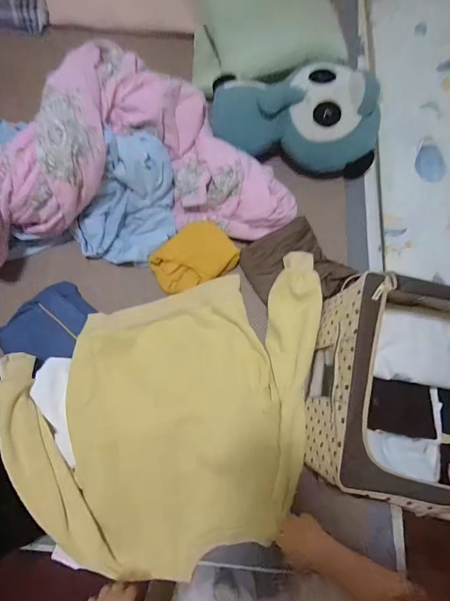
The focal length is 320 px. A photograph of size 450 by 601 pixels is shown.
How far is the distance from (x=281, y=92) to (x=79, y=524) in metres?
1.17

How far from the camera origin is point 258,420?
30.28 inches

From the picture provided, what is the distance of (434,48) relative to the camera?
121.2 cm

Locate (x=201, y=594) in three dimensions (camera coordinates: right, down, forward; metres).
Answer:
(-0.049, 0.605, 0.650)

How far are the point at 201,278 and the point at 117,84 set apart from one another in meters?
0.55

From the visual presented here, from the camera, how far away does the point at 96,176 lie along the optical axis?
0.78m

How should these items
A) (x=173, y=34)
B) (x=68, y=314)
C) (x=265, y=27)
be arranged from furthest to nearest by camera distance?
(x=173, y=34) → (x=265, y=27) → (x=68, y=314)

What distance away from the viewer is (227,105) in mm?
939

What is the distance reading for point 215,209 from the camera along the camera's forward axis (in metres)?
0.89

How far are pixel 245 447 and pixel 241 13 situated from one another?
1194 millimetres

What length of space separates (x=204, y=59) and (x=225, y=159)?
48.2cm

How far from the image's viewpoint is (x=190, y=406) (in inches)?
31.31

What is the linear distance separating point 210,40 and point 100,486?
4.331 feet

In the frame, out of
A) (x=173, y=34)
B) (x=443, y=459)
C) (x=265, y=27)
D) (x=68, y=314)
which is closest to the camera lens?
(x=443, y=459)

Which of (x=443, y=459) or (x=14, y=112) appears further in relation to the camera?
(x=14, y=112)

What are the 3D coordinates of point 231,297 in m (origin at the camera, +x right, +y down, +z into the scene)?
(0.017, -0.009, 0.808)

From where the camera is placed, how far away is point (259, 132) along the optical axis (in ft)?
3.13

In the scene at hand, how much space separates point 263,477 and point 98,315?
551 mm

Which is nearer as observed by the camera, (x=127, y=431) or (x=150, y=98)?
(x=127, y=431)

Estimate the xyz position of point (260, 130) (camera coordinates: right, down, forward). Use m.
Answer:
(0.107, -0.511, 0.950)

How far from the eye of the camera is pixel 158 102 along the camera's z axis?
0.83m

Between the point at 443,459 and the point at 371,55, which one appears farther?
the point at 371,55

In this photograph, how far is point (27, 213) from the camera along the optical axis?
779mm
